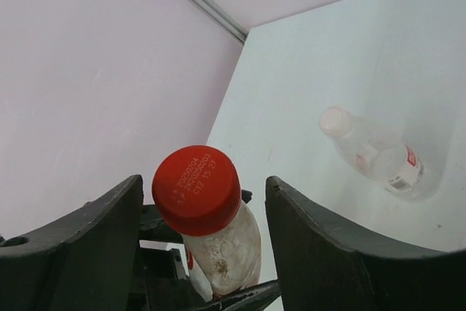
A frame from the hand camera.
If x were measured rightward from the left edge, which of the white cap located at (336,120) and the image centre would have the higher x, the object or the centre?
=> the object
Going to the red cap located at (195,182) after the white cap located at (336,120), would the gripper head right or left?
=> left
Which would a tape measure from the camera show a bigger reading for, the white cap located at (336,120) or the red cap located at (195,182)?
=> the white cap
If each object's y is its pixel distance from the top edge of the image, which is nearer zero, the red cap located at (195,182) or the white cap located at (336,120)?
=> the white cap
